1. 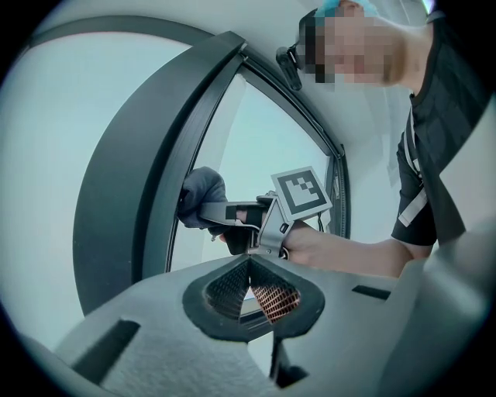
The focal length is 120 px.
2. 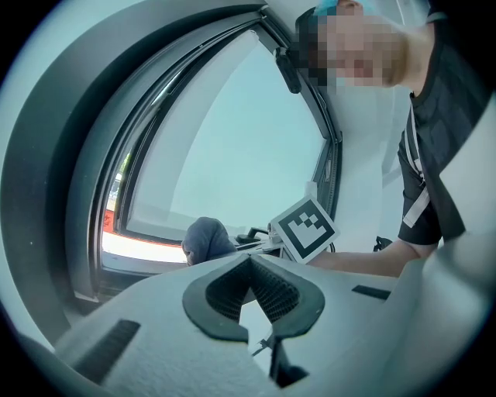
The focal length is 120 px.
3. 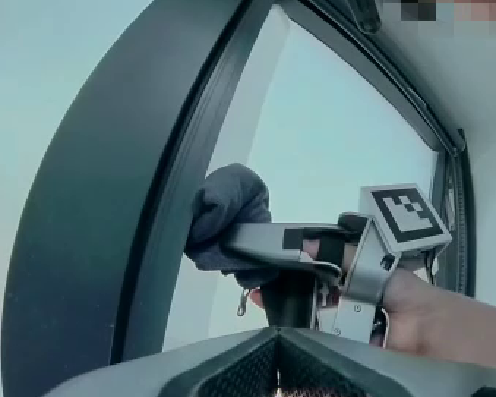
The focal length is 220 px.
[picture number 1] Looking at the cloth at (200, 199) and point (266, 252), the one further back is the cloth at (200, 199).
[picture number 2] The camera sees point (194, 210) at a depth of 31.0 centimetres.
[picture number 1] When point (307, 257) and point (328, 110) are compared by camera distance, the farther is point (328, 110).
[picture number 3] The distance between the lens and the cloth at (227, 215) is 19.7 centimetres.
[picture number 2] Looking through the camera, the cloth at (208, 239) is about 15.8 centimetres away.
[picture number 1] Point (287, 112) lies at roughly 47.4 centimetres from the camera.
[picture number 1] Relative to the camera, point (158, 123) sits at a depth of 10.8 centimetres.
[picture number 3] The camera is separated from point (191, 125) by 19.7 centimetres.
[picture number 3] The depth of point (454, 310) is 11.7 centimetres.
